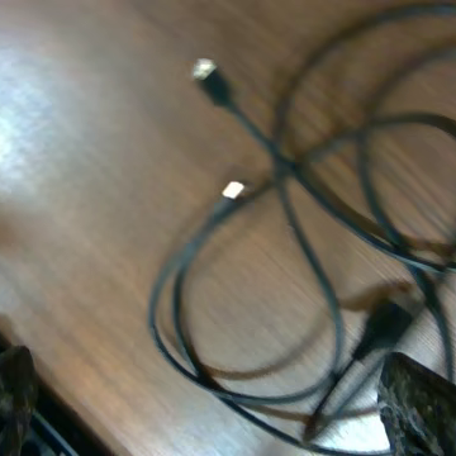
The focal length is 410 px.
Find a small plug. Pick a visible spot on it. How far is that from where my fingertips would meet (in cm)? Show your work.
Where the fingertips would meet: at (210, 377), depth: about 9.5 cm
Small plug: at (209, 77), depth: about 26.9 cm
Ahead = object depth - fingertip depth = 26.9 - 9.5 = 17.4 cm
Right of the fingertips: about -0.1 cm
Down from the fingertips: about -13.2 cm
Total distance = sqrt(ahead^2 + right^2 + down^2) = sqrt(17.4^2 + (-0.1)^2 + (-13.2)^2) = 21.8 cm
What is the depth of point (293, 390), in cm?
30.1
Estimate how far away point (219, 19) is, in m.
0.260
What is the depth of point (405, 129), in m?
0.239
